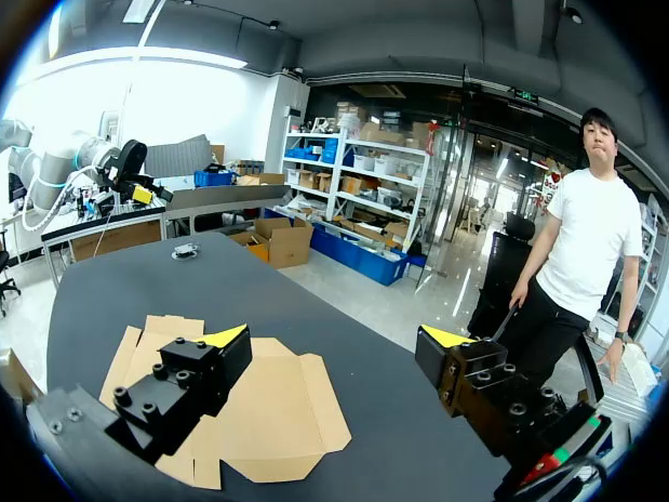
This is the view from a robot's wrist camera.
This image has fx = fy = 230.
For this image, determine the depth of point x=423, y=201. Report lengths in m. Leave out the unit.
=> 2.326
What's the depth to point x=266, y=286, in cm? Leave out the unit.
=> 57.8
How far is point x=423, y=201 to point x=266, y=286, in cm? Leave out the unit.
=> 218.5
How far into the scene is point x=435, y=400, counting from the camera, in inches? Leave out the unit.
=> 12.3
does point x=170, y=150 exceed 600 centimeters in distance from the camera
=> no
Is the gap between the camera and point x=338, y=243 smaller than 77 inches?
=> no
